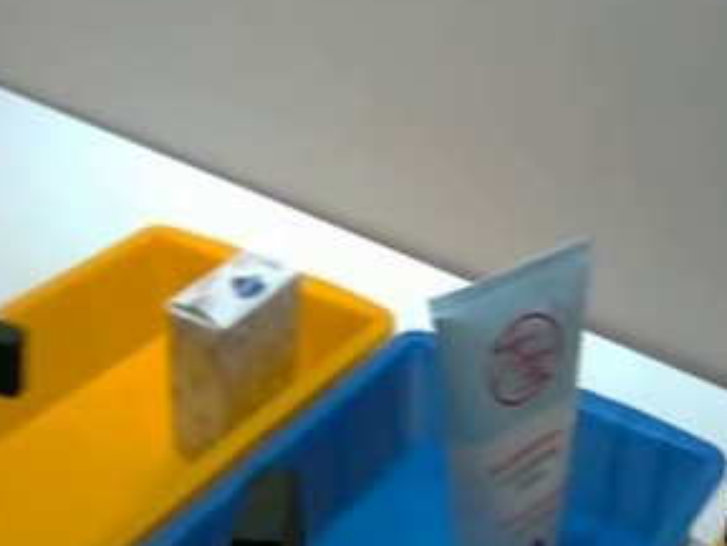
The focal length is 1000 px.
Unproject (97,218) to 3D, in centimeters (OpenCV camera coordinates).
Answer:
(-19.1, -3.7, 75.6)

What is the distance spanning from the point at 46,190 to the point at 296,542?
0.68 meters

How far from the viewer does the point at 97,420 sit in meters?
0.56

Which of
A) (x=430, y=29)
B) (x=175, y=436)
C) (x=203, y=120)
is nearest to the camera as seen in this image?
(x=175, y=436)

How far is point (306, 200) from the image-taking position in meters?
0.75

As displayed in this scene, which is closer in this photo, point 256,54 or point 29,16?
point 256,54

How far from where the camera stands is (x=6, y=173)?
2.679 feet

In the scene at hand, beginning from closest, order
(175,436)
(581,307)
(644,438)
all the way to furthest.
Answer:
(581,307)
(644,438)
(175,436)

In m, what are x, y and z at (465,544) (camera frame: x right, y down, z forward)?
(0.043, 0.115, 0.408)

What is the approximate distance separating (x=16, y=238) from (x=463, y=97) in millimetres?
343

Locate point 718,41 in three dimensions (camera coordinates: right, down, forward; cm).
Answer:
(16.9, -11.0, 47.1)

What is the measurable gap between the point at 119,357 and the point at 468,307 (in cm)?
30.8

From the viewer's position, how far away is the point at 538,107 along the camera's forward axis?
56.3 cm

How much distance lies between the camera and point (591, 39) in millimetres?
518

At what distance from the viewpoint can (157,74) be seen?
0.79 m

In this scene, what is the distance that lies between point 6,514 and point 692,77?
15.84 inches

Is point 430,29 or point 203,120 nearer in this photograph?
point 430,29

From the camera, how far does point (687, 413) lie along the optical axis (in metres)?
0.56

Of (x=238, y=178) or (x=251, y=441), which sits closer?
(x=251, y=441)

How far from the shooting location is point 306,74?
2.230ft

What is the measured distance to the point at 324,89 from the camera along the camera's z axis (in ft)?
2.21

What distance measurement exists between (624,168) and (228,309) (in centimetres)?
23.1
